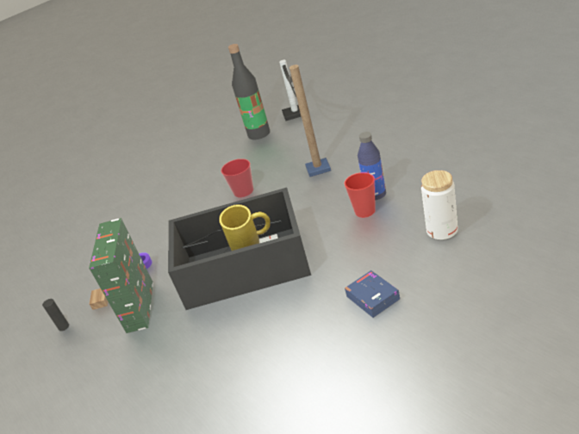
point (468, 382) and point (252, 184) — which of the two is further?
point (252, 184)

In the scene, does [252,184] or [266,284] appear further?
[252,184]

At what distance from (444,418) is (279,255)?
500 mm

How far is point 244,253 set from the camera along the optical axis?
1357 millimetres

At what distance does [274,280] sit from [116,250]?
35.3cm

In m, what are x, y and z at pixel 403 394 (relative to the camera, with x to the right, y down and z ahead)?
(0.205, 0.320, 1.113)

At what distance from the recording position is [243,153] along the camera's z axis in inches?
76.36

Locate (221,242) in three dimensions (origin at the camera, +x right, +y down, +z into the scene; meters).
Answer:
(-0.172, 0.064, 1.563)

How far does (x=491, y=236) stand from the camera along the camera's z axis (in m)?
1.39

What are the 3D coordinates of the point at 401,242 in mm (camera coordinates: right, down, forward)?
(261, 59, 1441)

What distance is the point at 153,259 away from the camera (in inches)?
63.32

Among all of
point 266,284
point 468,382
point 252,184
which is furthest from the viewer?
point 252,184

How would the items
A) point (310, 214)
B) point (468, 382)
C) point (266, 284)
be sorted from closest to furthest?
point (468, 382) → point (266, 284) → point (310, 214)

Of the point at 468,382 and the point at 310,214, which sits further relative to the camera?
the point at 310,214

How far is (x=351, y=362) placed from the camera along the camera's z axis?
47.18 inches

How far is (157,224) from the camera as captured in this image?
1.74m

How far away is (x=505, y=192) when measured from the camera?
149.8 cm

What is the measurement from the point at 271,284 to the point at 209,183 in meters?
0.53

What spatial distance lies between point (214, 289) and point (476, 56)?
1.27 metres

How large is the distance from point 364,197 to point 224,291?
0.40 m

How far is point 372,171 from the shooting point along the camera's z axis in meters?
1.54

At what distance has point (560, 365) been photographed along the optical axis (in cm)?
108.7

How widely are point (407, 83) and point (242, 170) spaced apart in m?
0.68
